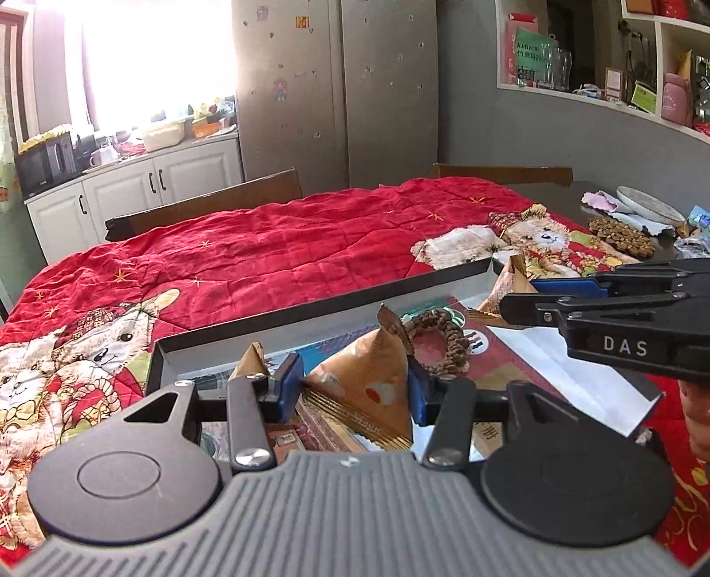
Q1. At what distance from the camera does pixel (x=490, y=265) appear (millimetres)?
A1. 311 mm.

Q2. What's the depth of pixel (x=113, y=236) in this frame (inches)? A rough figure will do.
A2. 23 in.

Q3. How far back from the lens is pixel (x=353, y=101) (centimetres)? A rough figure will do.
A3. 125 cm.

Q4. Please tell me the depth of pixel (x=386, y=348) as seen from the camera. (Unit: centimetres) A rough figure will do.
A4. 13 cm.

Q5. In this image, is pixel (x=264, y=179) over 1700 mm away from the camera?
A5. No.

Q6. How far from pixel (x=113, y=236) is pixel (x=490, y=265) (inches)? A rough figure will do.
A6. 28 in.

